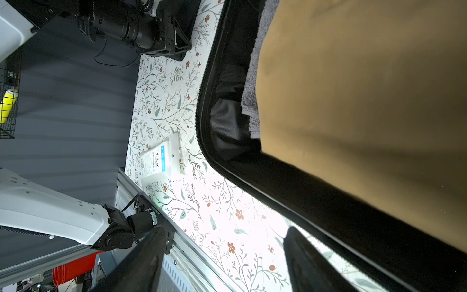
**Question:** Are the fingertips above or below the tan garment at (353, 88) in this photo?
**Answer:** Below.

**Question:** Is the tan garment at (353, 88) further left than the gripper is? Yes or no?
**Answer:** No.

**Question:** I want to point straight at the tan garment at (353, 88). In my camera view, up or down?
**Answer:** Up.

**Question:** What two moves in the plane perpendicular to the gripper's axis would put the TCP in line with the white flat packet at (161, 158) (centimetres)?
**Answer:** 15.6 centimetres left, 13.2 centimetres down.

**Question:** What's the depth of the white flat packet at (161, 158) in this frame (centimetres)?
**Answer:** Around 41.3 centimetres.

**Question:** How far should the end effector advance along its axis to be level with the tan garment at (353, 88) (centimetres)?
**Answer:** Around 5.7 centimetres.

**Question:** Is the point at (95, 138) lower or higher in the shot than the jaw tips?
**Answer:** Higher.

